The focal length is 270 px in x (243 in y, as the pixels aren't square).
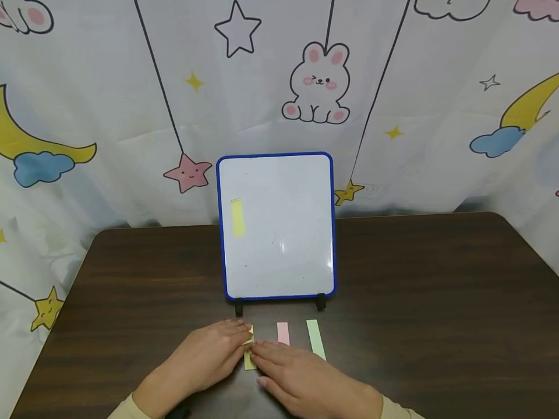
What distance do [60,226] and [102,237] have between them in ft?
0.357

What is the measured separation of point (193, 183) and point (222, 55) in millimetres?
281

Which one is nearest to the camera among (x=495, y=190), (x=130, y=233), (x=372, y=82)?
(x=372, y=82)

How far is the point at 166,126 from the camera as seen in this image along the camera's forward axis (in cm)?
46.8

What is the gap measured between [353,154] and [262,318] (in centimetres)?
40.6

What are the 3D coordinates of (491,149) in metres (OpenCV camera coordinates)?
(0.421, -0.132, 0.581)

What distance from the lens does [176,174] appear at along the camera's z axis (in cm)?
54.3

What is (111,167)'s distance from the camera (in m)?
0.525

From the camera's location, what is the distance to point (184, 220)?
660mm

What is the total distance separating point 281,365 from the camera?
39.6 cm

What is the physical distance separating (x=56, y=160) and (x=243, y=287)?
1.477 ft

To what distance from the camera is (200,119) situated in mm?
472

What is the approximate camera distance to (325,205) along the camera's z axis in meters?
0.509

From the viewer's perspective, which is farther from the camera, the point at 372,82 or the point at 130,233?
the point at 130,233

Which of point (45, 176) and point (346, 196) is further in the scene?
point (346, 196)

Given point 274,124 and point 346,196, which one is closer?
point 274,124

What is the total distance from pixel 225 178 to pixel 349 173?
0.950 ft

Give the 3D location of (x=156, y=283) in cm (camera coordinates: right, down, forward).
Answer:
(-25.3, 16.9, 54.6)

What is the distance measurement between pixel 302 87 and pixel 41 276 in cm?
59.5

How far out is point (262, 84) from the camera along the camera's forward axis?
444 mm

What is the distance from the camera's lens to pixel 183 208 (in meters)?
0.625

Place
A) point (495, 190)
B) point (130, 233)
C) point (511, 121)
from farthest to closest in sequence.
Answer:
point (495, 190)
point (130, 233)
point (511, 121)

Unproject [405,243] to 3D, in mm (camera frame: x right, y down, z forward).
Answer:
(273, 82, 620)
